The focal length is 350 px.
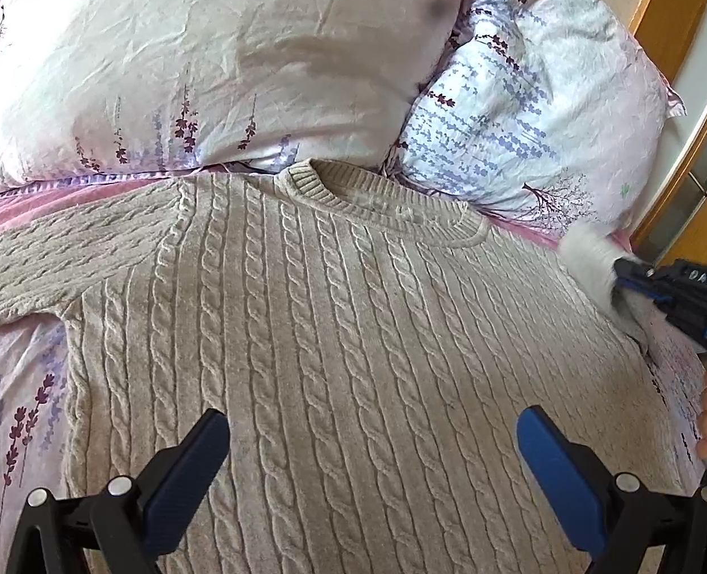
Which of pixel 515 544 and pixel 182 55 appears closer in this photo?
pixel 515 544

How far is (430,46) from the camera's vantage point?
289 millimetres

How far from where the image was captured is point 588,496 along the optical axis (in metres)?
0.054

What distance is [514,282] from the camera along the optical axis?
323mm

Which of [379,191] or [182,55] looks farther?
[379,191]

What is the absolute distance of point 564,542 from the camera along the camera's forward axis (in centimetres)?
13.6

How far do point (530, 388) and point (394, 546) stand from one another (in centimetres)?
15.5

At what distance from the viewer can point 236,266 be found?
8.90 inches

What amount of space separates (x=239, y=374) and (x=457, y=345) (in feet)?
0.488

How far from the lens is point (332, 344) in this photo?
0.677ft

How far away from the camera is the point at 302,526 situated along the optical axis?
4.83 inches

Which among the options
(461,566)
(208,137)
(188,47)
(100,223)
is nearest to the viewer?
(461,566)

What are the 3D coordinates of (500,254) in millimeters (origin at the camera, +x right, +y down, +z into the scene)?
(156, -37, 348)

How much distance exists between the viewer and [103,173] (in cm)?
26.7

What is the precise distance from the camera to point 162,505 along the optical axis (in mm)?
60

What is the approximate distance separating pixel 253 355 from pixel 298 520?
9.1 cm

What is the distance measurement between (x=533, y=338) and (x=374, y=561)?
222 millimetres

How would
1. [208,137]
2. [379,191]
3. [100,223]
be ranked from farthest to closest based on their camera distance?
[379,191] → [208,137] → [100,223]

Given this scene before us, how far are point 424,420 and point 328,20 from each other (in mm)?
311

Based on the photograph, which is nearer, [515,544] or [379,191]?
[515,544]

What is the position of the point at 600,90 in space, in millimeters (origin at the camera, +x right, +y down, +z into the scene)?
(302, -258, 302)

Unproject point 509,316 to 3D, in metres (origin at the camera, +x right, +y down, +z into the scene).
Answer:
(0.134, 0.024, 0.277)

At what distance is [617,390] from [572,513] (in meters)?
0.271
